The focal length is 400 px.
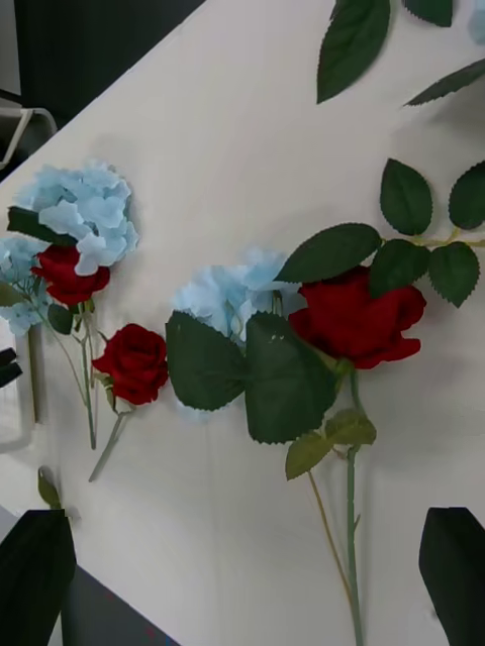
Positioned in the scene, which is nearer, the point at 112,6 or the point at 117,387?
the point at 117,387

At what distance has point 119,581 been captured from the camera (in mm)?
582

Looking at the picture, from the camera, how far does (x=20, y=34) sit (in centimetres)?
248.9

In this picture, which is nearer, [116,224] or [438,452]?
[438,452]

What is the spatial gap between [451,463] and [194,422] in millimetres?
263

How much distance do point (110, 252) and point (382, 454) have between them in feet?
1.24

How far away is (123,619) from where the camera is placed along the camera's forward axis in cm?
203.8

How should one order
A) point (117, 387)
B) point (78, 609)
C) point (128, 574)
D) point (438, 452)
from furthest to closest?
point (78, 609) → point (128, 574) → point (117, 387) → point (438, 452)

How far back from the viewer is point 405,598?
295 millimetres

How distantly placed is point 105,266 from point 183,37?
0.28 m

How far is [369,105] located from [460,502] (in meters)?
0.29

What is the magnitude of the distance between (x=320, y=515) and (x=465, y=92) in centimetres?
33.5

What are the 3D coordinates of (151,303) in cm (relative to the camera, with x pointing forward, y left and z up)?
(48.8, 10.6, 2.6)

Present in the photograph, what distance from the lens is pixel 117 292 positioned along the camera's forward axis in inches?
21.15

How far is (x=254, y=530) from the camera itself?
39.4cm

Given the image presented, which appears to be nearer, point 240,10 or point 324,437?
point 324,437

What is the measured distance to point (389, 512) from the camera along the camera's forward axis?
11.82 inches

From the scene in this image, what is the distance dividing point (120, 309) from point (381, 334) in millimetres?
381

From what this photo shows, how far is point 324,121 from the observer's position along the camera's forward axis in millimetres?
318

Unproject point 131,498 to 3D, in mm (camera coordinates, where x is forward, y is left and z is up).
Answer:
(544, 145, -240)

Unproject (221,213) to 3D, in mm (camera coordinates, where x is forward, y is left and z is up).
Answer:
(400, 16, 112)

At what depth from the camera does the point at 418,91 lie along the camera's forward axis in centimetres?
26.9

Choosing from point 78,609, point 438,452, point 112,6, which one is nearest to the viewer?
point 438,452
